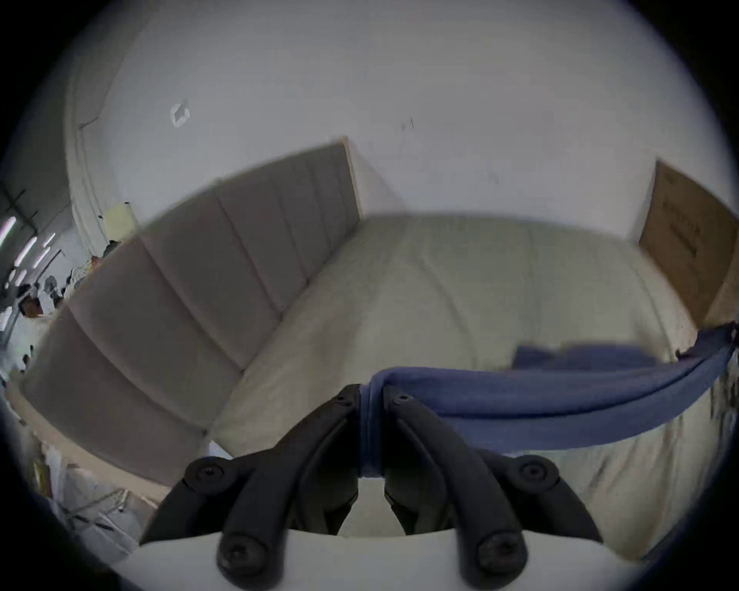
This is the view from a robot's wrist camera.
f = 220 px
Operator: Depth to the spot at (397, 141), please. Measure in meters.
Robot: 0.712 m
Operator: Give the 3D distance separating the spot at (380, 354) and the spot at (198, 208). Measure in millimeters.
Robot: 417 mm
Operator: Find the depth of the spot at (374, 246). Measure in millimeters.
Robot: 702 mm
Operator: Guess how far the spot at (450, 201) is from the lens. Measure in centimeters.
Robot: 82.1 cm
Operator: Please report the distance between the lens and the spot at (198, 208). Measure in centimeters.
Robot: 27.8 cm
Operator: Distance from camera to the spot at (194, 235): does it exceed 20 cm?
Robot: yes
